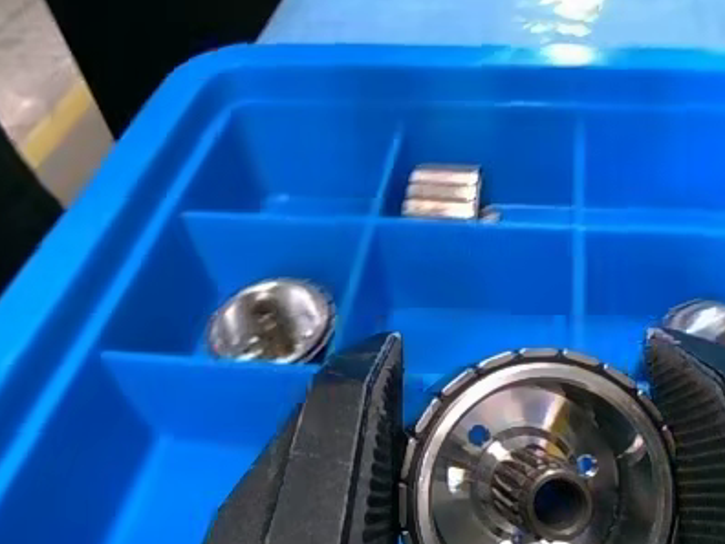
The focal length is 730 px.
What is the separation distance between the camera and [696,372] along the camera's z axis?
78mm

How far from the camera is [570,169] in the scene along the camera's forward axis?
194 mm

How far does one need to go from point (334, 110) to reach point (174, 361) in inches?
3.25

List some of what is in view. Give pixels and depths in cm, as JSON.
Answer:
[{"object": "shiny metal roller", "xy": [542, 495], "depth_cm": 8.3}]

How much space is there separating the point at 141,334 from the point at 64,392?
0.089 ft

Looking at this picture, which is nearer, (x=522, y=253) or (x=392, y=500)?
(x=392, y=500)

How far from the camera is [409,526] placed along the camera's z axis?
85 mm

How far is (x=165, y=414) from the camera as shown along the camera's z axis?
6.54 inches

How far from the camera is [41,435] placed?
0.469 feet

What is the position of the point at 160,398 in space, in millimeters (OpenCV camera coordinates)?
(-44, 28, 163)

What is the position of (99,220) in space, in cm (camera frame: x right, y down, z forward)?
(-5.9, -1.2, 17.1)

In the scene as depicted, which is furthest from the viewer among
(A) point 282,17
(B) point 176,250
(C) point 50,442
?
(A) point 282,17

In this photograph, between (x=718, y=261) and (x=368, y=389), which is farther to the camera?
(x=718, y=261)

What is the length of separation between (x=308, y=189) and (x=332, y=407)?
0.145 metres

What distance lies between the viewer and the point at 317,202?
8.56 inches

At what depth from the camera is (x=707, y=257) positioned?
16.0cm

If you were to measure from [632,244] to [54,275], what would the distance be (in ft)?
0.419

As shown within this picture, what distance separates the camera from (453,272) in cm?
18.0
